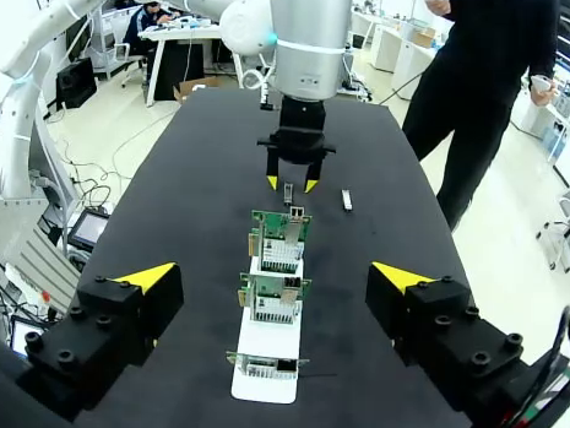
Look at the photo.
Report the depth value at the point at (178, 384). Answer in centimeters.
26.5 cm
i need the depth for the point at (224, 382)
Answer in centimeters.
27.8 cm
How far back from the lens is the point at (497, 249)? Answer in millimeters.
1360 mm
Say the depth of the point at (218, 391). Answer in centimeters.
26.8 cm
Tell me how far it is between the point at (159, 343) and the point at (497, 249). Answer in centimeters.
196.1 cm
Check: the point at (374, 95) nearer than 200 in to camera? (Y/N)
Y
